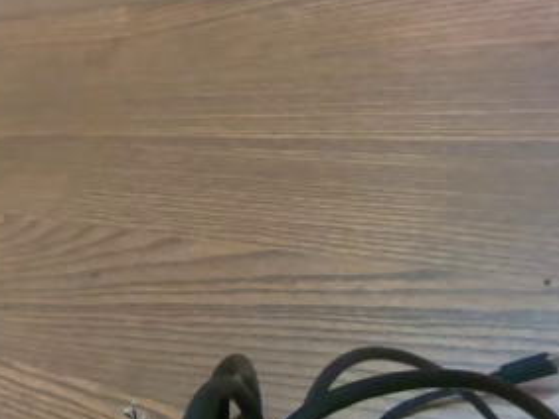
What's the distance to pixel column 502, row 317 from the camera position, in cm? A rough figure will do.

37 centimetres.

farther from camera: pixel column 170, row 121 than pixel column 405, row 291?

Yes.

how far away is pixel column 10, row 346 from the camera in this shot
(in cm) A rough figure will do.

46 centimetres.

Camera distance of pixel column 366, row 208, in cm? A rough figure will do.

43 centimetres.

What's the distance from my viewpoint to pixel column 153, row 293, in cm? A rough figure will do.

45 centimetres.

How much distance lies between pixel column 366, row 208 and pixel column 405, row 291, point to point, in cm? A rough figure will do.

7 centimetres.

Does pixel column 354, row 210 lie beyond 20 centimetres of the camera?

Yes.

